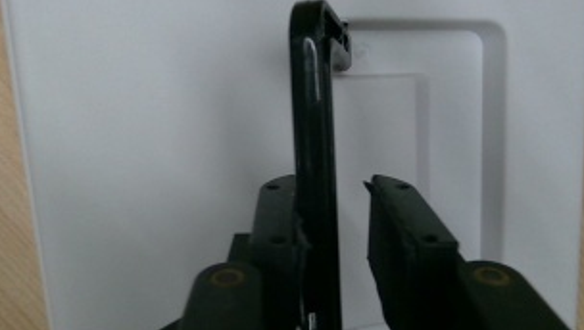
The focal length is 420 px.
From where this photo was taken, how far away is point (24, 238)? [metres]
0.134 m.
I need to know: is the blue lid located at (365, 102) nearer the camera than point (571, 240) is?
There isn't a blue lid in this view.
